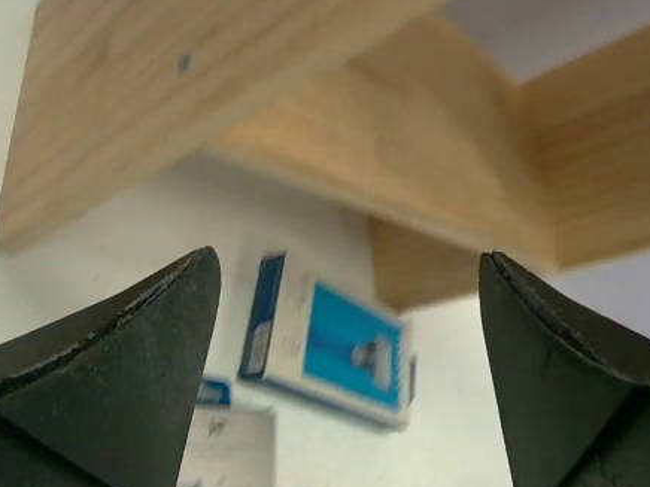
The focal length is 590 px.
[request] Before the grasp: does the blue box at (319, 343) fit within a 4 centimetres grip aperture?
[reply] no
